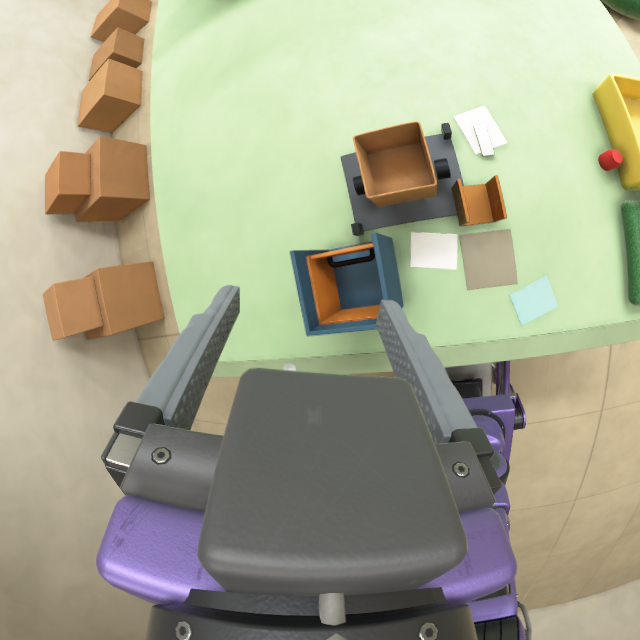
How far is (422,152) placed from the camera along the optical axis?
22.18 inches

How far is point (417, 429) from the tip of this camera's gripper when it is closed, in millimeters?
132

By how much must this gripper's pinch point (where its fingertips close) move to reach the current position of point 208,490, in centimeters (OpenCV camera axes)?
(-1.6, 4.1, -12.1)

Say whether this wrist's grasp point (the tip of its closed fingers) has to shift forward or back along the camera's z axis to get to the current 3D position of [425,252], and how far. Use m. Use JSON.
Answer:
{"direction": "forward", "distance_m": 0.524}

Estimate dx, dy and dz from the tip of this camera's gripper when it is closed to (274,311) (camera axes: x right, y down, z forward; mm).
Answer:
(-134, -18, 727)

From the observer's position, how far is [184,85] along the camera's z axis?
0.831 metres

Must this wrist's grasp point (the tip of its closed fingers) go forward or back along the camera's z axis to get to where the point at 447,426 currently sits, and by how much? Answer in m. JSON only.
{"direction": "back", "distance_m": 0.085}

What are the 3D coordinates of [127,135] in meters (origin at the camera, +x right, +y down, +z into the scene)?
(-1.881, -1.803, 2.034)

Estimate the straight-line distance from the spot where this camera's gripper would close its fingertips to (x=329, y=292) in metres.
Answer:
0.556

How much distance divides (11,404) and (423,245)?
271.7 cm

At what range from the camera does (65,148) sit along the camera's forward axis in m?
1.653

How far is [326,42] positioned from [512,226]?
77.9 cm

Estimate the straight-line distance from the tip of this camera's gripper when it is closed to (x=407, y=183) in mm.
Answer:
560

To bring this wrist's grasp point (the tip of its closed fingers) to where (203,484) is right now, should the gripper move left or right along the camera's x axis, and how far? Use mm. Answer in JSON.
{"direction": "left", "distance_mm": 17}

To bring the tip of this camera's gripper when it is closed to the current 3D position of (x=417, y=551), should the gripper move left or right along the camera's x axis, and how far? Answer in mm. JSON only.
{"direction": "right", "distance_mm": 16}

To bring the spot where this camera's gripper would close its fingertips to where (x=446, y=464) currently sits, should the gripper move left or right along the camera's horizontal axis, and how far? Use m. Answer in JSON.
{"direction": "right", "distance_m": 0.035}

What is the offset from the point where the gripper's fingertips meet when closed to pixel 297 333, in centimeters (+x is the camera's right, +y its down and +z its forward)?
(-6.2, 4.9, 71.4)

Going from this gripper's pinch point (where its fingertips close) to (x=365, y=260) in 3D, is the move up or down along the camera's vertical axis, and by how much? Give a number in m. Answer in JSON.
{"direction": "up", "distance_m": 0.126}

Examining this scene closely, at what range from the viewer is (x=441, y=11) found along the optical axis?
0.469 metres

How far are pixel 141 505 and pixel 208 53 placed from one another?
4.496ft
